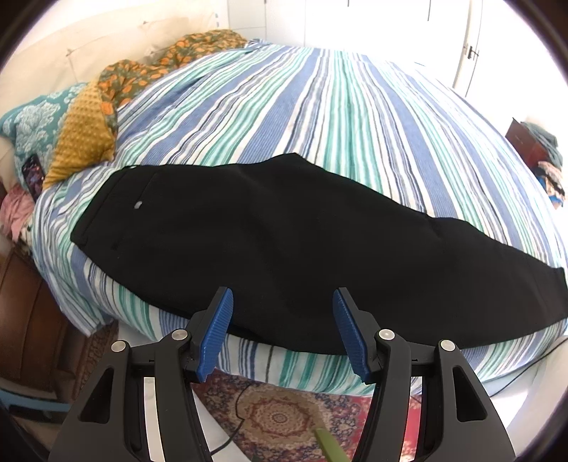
From where the picture was taken, the surface at (408, 285) is about 19.5 cm away.
The distance from the camera to the surface at (380, 210) comes out to 26.1 cm.
The z-distance from the camera to the surface at (192, 369) is 6.1 cm.
